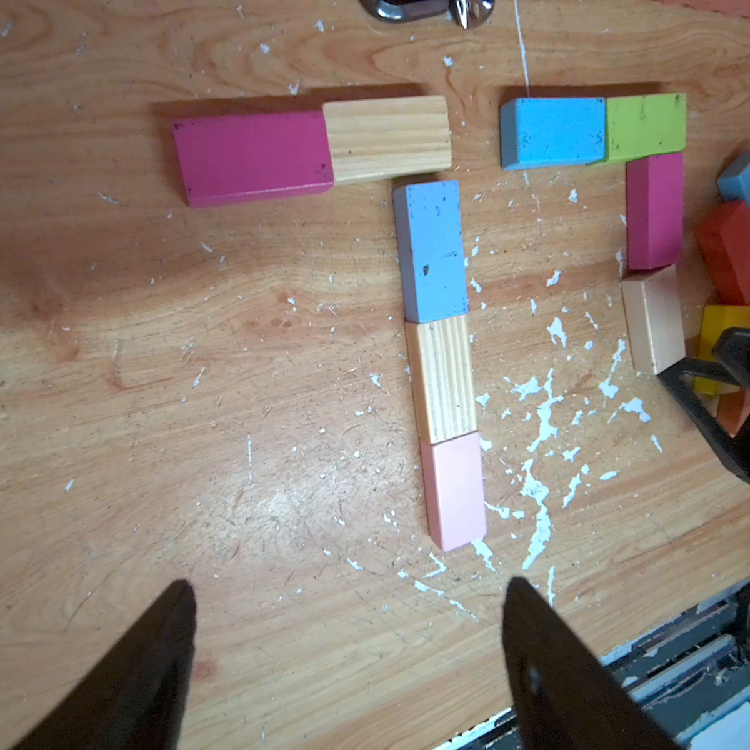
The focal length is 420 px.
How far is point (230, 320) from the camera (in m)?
0.19
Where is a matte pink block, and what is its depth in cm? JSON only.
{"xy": [249, 157], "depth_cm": 16.7}
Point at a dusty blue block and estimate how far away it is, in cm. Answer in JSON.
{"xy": [432, 272], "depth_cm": 20.2}
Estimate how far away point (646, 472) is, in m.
0.30
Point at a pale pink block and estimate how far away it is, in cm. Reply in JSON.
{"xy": [452, 467], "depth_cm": 22.5}
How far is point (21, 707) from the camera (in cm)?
18.2
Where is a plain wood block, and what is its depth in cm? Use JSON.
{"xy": [390, 136], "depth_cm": 18.5}
